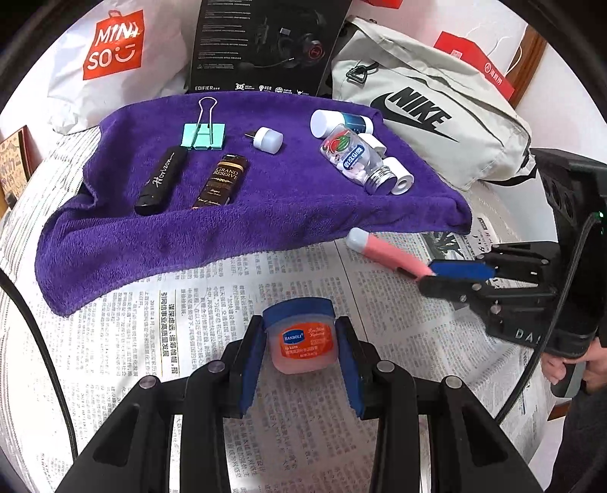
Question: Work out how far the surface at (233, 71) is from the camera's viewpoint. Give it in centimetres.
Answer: 25.2

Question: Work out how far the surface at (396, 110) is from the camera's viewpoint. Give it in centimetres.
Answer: 27.8

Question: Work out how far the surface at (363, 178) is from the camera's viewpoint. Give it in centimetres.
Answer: 20.1

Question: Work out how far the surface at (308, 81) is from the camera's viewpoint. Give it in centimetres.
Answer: 29.3

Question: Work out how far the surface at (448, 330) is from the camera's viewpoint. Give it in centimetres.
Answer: 15.5

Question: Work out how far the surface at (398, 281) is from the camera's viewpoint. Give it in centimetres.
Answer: 16.9

